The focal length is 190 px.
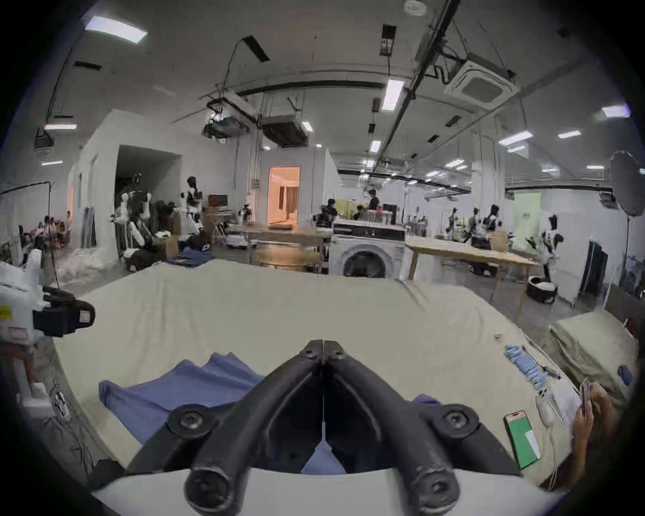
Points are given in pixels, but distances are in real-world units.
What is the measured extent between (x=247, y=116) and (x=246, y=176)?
1941mm

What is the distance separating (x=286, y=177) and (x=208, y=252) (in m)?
4.015

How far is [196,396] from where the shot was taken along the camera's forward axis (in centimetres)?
25.3

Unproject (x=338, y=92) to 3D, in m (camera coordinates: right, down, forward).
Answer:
(0.540, -5.665, 4.893)

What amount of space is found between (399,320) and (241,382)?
0.545 m

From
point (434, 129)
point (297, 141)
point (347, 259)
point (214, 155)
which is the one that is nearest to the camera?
point (347, 259)

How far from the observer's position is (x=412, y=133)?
7.141 meters

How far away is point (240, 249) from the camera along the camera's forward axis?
3.840 meters

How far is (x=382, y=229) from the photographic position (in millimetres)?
1396

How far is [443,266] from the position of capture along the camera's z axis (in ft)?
12.743

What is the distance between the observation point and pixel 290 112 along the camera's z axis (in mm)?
6329

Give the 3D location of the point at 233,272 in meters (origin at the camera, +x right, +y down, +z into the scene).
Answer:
(-0.500, 0.079, 0.998)

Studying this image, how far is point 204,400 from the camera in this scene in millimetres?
250

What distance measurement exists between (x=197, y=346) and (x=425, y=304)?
0.862 metres

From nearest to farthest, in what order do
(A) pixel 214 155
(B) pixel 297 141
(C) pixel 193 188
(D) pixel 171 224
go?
1. (C) pixel 193 188
2. (D) pixel 171 224
3. (A) pixel 214 155
4. (B) pixel 297 141

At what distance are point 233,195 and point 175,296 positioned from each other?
6010mm

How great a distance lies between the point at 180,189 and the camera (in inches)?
149.17

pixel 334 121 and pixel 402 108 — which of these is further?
pixel 334 121

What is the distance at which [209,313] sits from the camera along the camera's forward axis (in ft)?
1.884

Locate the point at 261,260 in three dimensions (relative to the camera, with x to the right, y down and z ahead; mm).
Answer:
(-589, 19, 1793)

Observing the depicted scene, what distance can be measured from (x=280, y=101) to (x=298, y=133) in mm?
2472

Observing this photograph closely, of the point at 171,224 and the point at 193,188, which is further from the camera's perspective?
the point at 171,224
